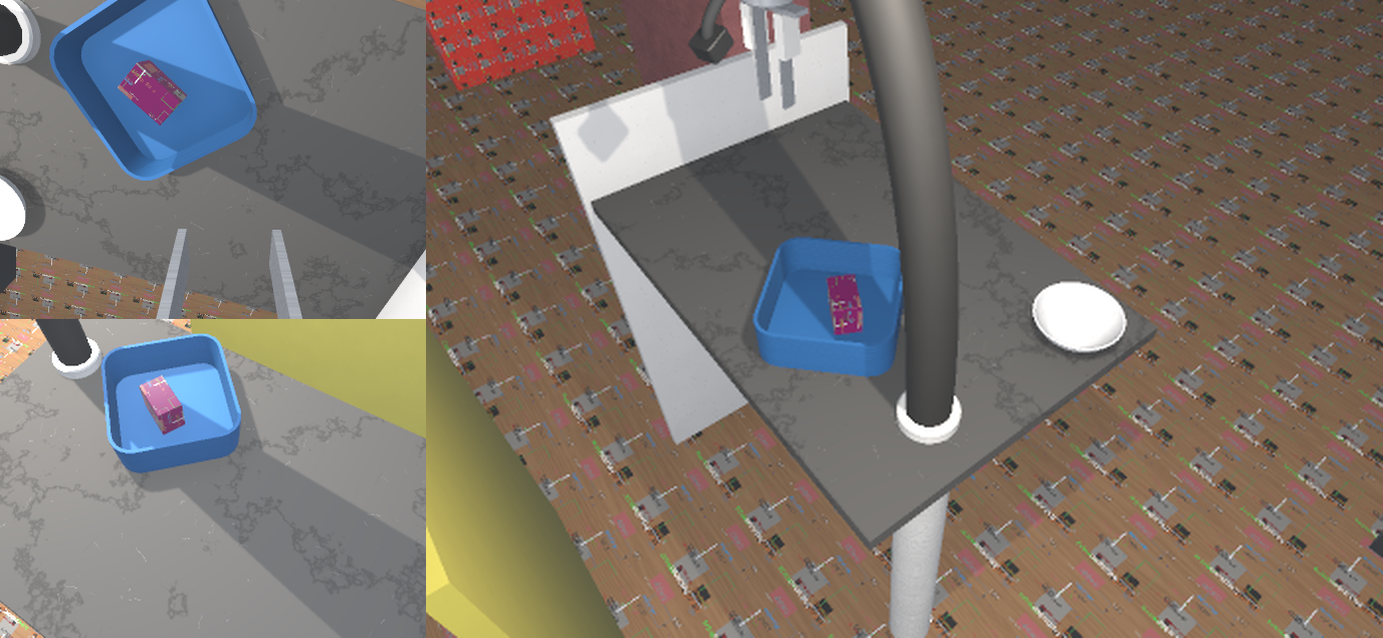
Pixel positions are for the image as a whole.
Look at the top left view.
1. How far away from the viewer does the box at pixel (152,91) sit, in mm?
375 mm.
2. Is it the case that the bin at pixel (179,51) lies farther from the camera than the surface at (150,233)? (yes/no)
No.
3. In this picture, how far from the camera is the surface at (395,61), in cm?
39 cm.
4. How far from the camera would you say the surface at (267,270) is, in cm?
54 cm.
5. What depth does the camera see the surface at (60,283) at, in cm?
173 cm.
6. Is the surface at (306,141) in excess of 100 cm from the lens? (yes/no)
No.
